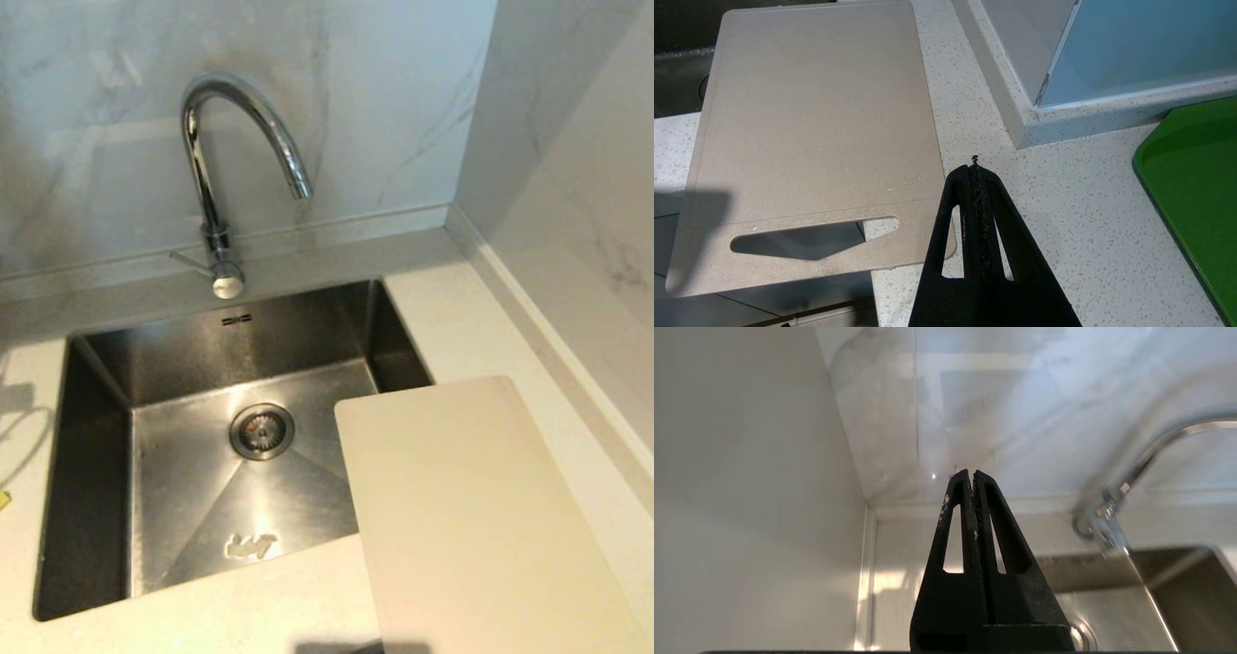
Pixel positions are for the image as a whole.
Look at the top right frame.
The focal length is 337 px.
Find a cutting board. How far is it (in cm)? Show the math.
Location: (813, 129)
Opposite edges: (692, 154), (937, 136)
Size in the image = sqrt((937 - 692)^2 + (154 - 136)^2) = 246 px
Actual size ≈ 25.2 cm
Depth = focal length * actual size / size in the image = 337 * 25.2 / 246 = 34.5 cm
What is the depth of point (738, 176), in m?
0.331
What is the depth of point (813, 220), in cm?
30.9
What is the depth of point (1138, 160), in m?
0.337
